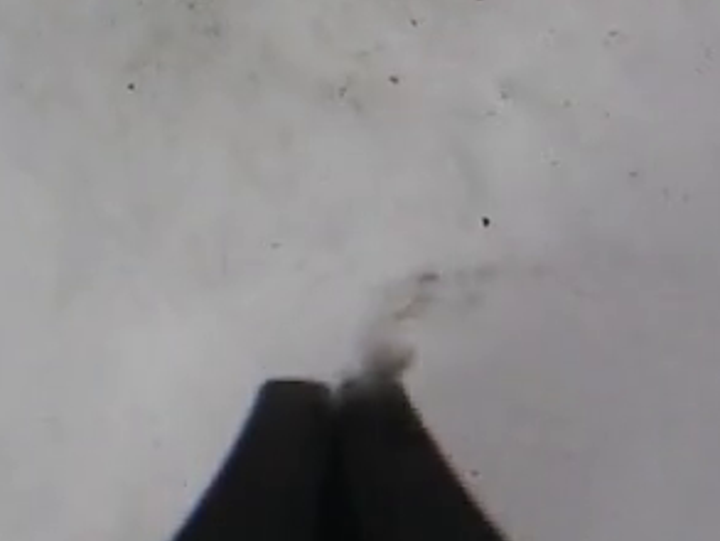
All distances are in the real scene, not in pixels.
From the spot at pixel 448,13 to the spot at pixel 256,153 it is sixty-four millimetres.
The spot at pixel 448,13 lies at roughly three hundred twenty millimetres from the camera.
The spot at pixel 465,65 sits three hundred sixteen millimetres from the camera.
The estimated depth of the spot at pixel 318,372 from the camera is two hundred ninety-seven millimetres.
